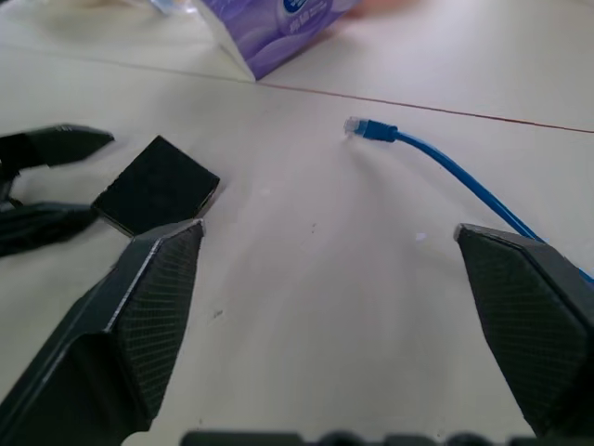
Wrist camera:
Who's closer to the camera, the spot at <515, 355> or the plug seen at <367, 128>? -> The spot at <515, 355> is nearer.
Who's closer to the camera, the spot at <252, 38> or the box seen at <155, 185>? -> The box seen at <155, 185> is nearer.
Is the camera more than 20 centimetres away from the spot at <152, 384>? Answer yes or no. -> No.
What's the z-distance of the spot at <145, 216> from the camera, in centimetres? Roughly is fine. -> Close to 22 centimetres.
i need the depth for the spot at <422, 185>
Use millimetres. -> 193 millimetres.
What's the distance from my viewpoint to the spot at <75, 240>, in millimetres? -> 229 millimetres from the camera.
